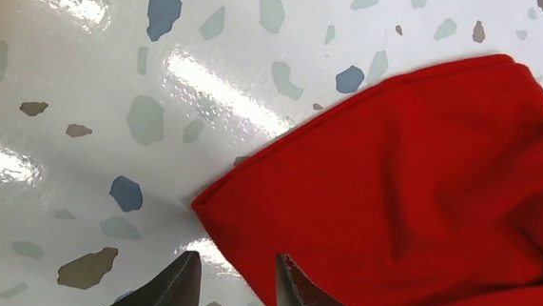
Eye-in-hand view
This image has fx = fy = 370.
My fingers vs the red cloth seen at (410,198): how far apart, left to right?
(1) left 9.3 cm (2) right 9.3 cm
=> 2
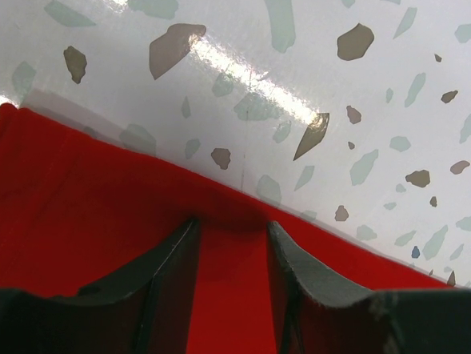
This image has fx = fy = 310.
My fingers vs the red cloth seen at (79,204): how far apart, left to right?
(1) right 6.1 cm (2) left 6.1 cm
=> 2
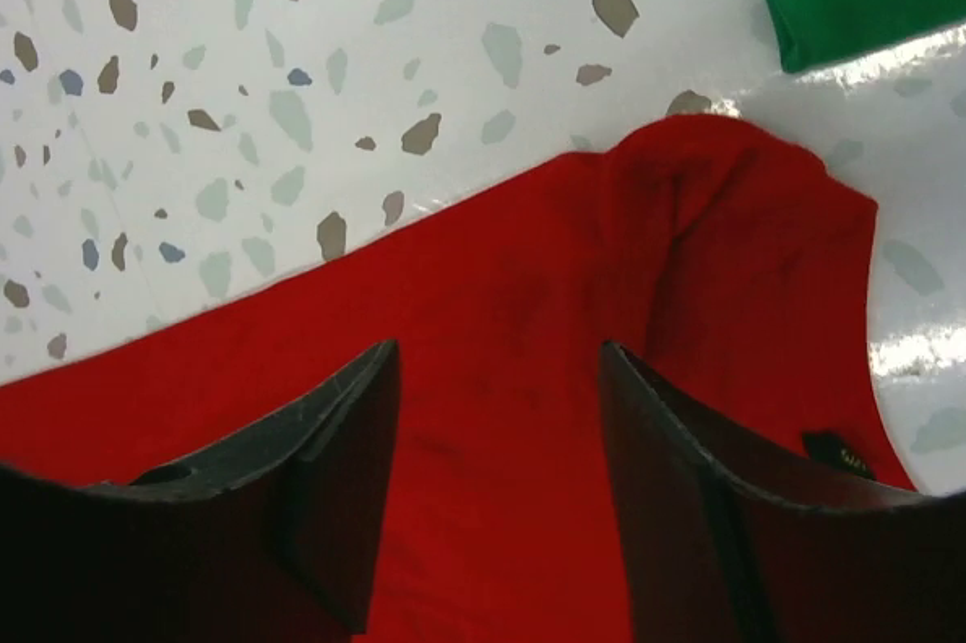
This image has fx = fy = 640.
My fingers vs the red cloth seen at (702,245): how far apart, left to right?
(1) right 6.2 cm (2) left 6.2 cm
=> 1
